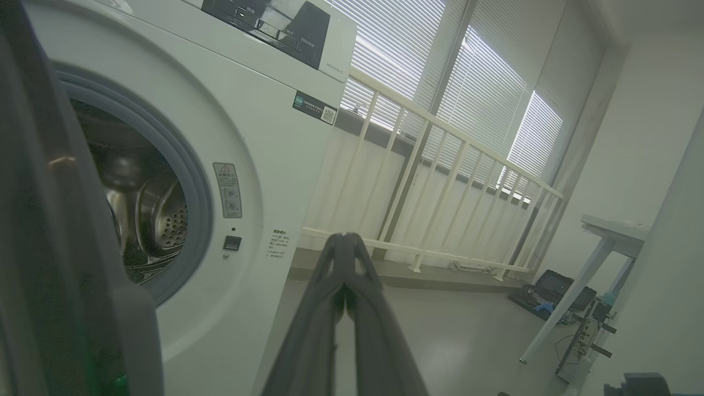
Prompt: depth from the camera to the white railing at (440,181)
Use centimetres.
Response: ~180.1 centimetres

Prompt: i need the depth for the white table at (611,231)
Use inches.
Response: ~43.5 inches

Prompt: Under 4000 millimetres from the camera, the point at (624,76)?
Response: Yep

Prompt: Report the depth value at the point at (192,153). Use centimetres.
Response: ~35.2 centimetres

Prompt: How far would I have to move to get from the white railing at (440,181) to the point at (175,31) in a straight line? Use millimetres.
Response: ~1700 millimetres

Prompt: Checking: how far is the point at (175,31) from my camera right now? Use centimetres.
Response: ~29.3 centimetres

